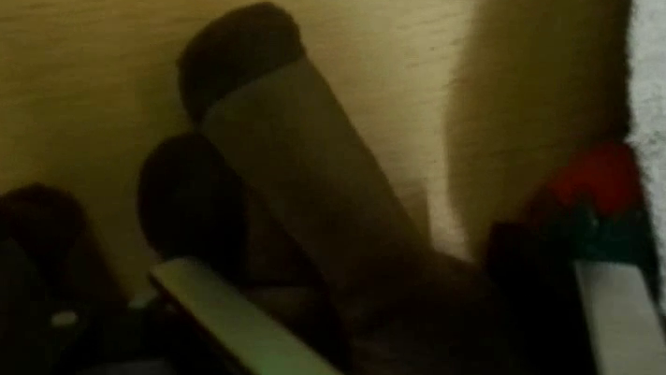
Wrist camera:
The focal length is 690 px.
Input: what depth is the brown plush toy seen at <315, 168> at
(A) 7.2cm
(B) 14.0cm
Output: B
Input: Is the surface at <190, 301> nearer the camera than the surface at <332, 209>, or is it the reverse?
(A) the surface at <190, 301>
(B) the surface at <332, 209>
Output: A
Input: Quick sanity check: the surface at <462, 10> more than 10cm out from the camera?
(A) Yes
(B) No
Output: A
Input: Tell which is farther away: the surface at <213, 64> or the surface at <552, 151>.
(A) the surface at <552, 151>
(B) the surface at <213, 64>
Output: A
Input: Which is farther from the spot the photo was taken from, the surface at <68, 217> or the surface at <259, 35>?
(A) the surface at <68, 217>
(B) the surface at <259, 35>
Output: A
